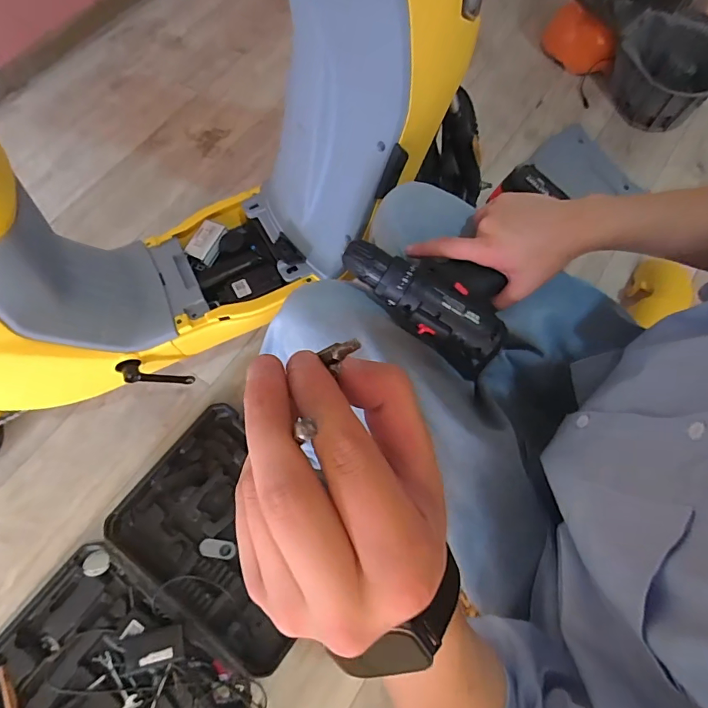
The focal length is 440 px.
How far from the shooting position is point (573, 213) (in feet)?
1.38

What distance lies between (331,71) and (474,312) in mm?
404

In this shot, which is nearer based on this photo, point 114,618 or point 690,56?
point 114,618

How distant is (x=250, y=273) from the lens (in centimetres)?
77.8

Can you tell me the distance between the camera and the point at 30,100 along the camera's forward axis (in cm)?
115.1

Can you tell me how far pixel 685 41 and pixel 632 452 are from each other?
1.45 m

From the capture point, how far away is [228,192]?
114.7 cm

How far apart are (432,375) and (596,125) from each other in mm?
1266

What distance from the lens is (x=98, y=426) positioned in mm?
924

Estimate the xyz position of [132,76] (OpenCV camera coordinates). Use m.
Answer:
(-0.638, -0.800, 1.270)

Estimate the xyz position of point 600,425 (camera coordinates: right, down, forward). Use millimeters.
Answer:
(211, 61, 376)

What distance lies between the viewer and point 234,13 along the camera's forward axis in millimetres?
1291

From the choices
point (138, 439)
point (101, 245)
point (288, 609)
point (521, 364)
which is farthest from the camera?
point (101, 245)

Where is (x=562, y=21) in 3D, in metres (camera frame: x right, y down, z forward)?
(0.619, -0.990, 1.310)

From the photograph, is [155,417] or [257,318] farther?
[155,417]

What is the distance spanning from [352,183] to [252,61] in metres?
0.90

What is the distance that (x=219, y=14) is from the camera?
1.28 m

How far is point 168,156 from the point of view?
3.725 ft

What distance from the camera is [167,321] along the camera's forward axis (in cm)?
71.1

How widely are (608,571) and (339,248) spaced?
568 millimetres

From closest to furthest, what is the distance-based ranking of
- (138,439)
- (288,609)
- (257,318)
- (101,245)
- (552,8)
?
(288,609) < (257,318) < (138,439) < (101,245) < (552,8)

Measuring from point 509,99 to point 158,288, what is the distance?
1.17 meters

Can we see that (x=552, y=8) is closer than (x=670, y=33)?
No
